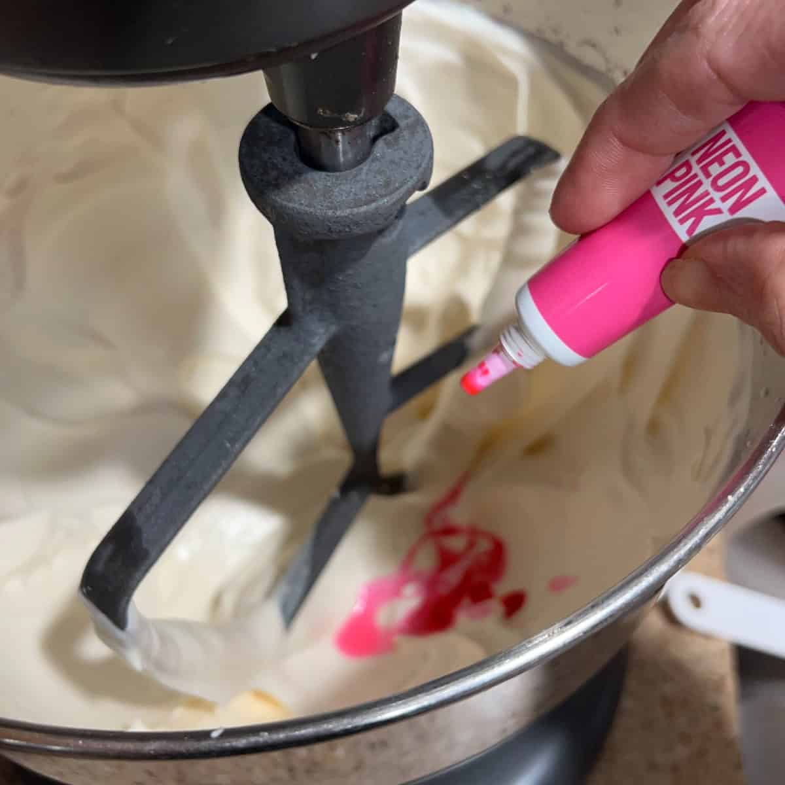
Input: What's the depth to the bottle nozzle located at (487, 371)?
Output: 31.5 centimeters.
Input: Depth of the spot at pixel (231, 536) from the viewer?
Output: 43.3 centimeters.
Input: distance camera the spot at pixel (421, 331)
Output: 45.3 centimeters.
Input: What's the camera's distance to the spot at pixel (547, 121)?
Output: 40.8 centimeters.
